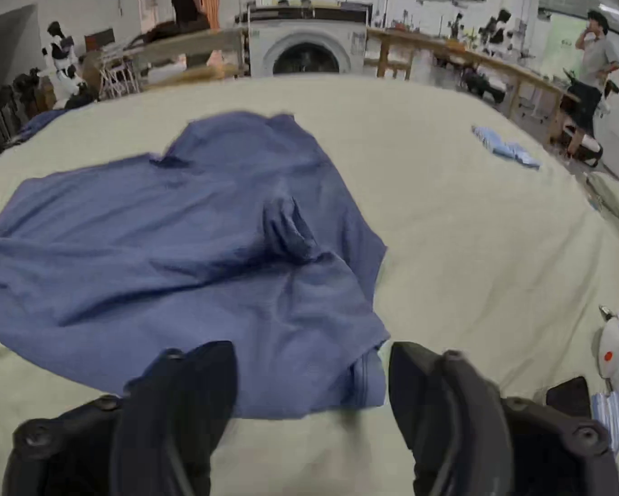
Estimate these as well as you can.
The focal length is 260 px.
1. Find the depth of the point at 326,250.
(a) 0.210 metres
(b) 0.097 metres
a
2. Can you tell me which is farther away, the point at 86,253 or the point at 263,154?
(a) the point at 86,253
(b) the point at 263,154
b
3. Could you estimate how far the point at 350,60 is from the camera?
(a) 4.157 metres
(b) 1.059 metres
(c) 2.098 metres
b
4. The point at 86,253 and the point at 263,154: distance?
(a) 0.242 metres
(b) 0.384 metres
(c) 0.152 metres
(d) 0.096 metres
a
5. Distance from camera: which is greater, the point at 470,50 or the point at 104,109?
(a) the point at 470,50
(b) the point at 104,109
a
